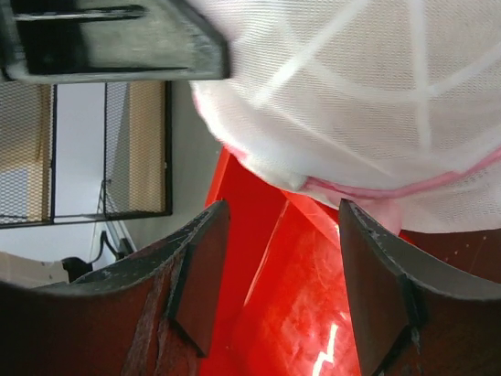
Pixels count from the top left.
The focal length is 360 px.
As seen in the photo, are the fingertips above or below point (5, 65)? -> Below.
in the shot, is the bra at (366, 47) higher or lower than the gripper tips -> Higher.
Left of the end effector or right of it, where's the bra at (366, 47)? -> Right.
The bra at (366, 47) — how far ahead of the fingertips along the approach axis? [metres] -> 0.026 metres.
